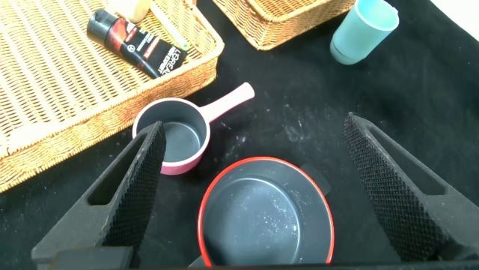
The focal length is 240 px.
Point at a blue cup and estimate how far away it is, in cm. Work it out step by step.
Location: (376, 11)
Edges: (346, 15), (377, 45)
Apparent span = √((377 − 346)² + (45 − 15)²) = 43 px
Physical span ≈ 7.4 cm
Depth = focal length × physical span ÷ apparent span = 240 × 7.4 ÷ 43 = 41.3 cm
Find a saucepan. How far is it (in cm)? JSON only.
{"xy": [187, 118], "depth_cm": 32.8}
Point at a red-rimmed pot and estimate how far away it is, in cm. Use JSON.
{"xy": [265, 218], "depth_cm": 31.4}
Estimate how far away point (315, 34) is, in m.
0.487
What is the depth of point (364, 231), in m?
0.332
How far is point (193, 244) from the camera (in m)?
0.284
